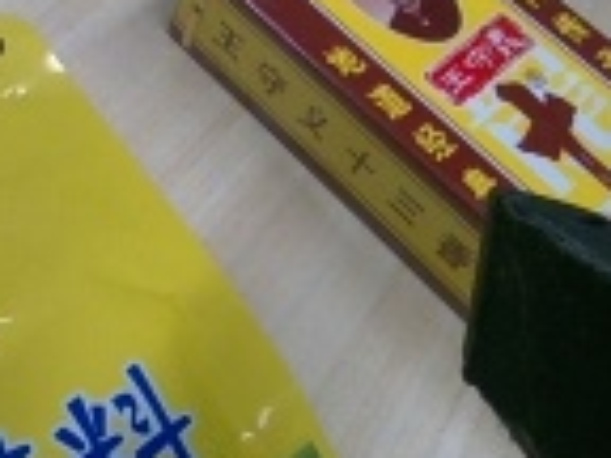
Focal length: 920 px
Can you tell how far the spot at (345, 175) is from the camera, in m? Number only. 0.183
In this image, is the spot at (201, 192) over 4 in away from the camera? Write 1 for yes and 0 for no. 1
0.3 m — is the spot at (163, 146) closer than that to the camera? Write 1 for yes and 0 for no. 1
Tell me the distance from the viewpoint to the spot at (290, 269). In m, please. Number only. 0.177
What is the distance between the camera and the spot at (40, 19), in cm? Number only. 18.5
